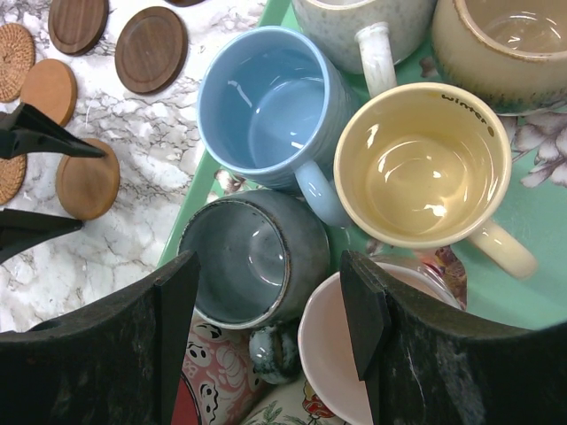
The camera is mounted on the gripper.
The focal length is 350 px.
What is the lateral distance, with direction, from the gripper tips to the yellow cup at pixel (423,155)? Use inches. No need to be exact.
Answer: right: 4 in
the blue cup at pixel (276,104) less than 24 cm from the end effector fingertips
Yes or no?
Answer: yes
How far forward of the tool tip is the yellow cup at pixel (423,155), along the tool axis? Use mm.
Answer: 108 mm
